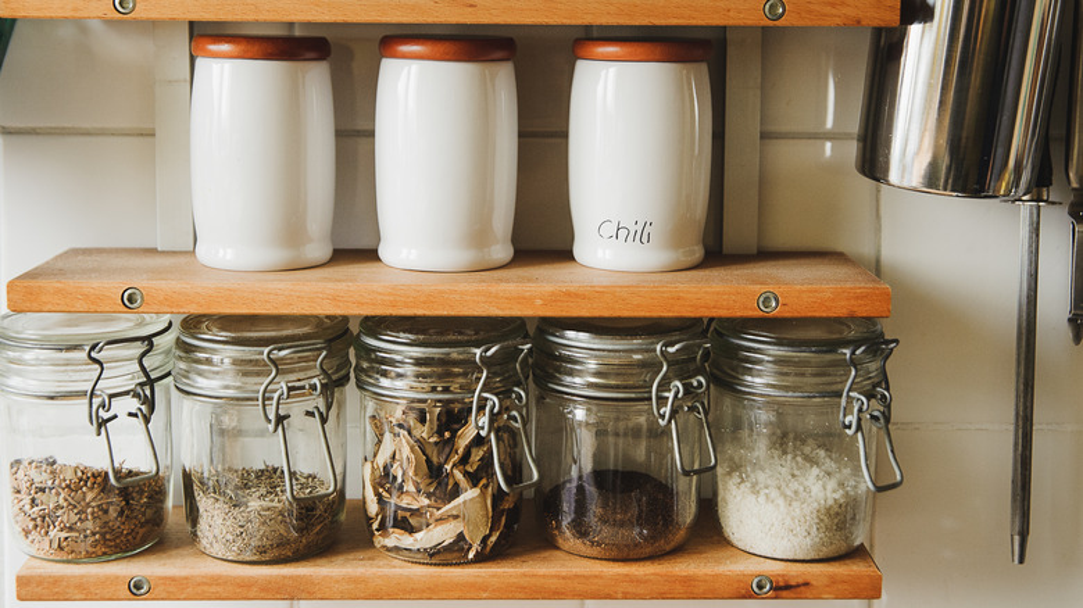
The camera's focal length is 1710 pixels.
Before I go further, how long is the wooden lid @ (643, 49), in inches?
~2.6in
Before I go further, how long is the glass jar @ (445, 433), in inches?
~4.7in
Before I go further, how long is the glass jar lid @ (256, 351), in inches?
~3.4in
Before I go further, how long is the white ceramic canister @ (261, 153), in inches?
~4.5in
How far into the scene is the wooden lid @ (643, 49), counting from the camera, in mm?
~815mm
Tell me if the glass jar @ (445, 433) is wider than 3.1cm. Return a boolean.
true
